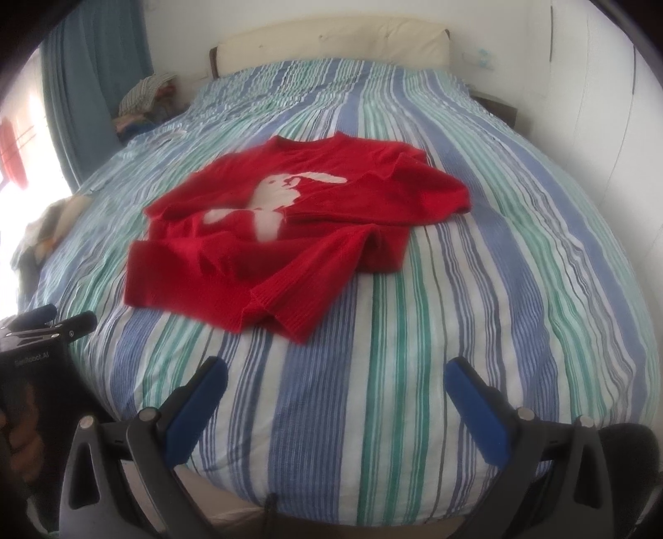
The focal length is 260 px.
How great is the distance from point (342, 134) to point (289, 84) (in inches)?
45.05

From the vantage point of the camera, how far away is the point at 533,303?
20.6 cm

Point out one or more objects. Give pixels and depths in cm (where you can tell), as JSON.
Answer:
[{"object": "cream headboard", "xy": [331, 37]}, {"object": "red sweater", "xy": [289, 231], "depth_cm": 27.1}]

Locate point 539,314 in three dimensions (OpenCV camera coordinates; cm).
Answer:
(21.2, 3.0, 19.8)

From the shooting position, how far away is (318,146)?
43.3cm

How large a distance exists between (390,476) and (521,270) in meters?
0.247

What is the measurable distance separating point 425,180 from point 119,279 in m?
0.432

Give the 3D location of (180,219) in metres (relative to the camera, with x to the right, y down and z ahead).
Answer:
(-0.221, -0.094, 0.313)

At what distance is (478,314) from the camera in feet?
0.672

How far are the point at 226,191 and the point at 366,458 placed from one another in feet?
1.309

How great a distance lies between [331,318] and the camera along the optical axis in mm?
217

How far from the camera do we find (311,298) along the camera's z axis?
201mm

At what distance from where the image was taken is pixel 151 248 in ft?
0.827

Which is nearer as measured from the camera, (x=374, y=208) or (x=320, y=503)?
(x=320, y=503)

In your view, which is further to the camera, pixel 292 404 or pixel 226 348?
pixel 226 348

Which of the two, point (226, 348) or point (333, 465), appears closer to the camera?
point (333, 465)

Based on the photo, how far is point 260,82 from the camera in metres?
1.157

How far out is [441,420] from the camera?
162 mm
